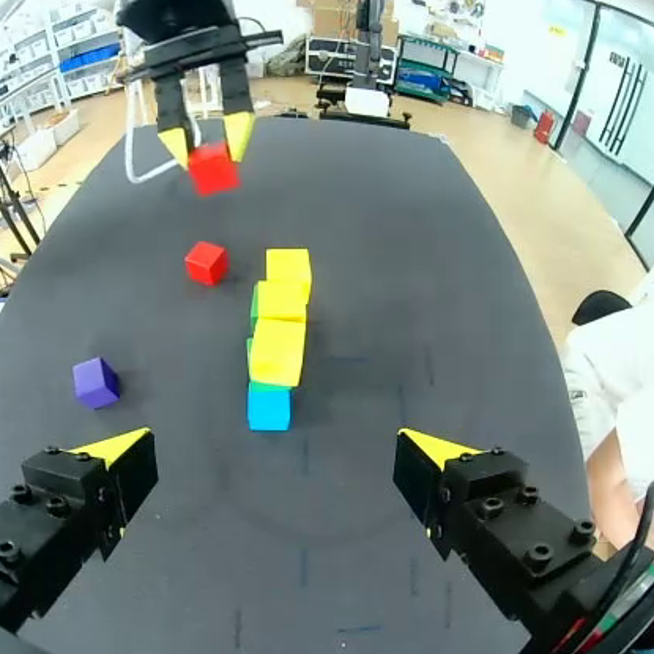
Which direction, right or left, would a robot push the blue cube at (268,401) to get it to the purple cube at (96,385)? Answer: Left.
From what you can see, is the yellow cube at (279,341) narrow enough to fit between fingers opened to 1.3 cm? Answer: No.
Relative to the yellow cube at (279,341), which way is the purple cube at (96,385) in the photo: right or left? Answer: Left.
